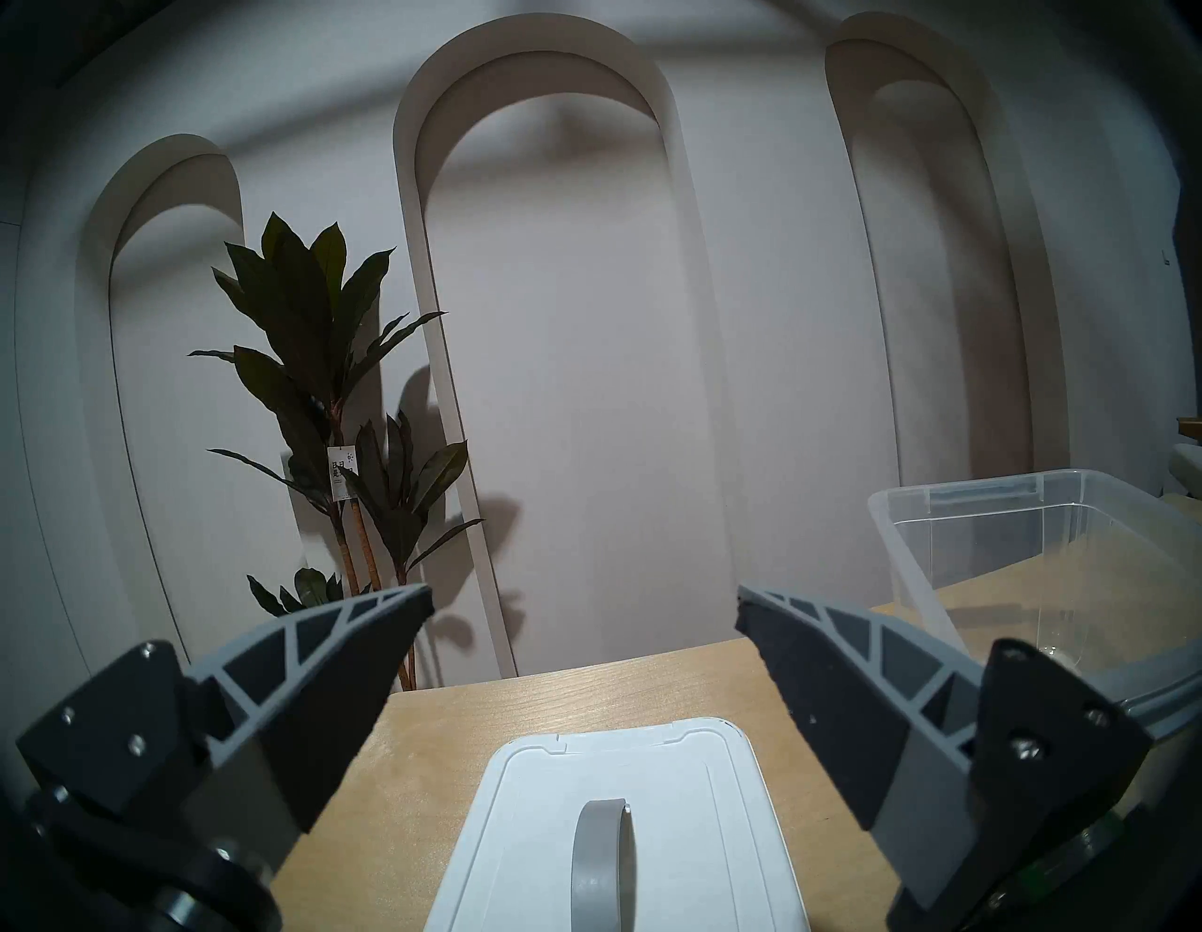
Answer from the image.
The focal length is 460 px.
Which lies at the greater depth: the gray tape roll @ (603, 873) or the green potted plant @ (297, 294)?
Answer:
green potted plant
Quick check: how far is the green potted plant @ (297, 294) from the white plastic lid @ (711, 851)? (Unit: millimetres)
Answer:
1098
